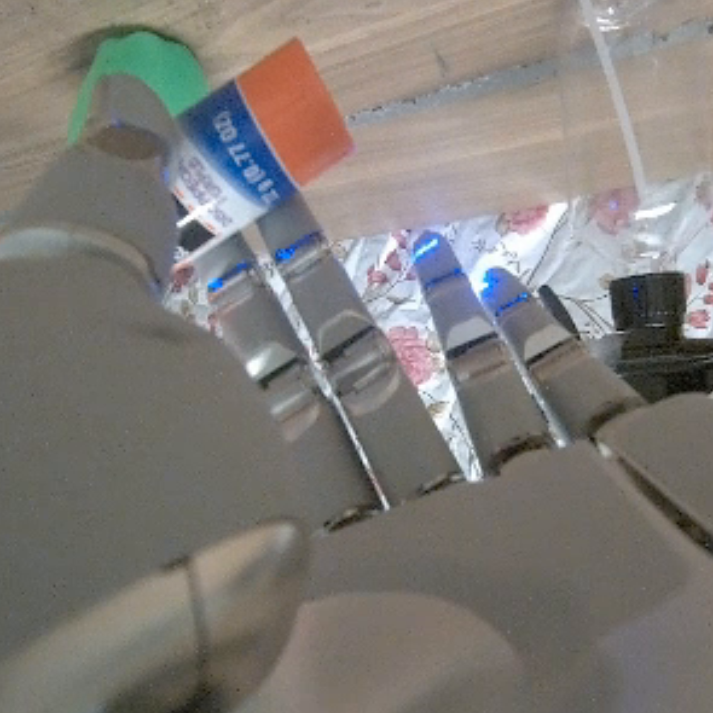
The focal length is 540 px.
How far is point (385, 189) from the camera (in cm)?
47.6
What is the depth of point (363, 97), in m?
0.321
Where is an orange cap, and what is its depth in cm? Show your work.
Location: (298, 117)
Edge pixels: (263, 131), (329, 95)
Apparent size = √((329 − 263)² + (131 − 95)²) = 75 px
Real size ≈ 1.7 cm
Depth = focal length × real size ÷ apparent size = 540 × 1.7 ÷ 75 = 12.2 cm
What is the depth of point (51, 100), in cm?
29.8
